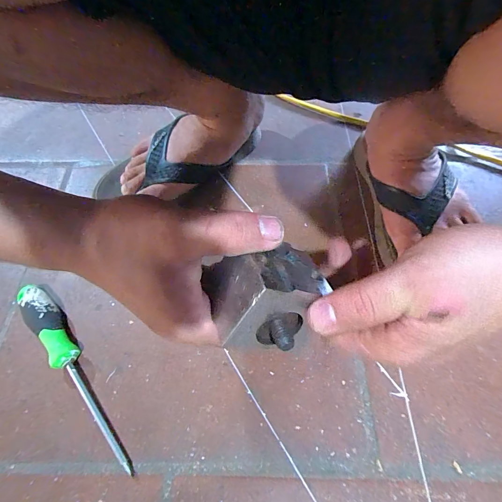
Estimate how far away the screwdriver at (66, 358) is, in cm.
34.7
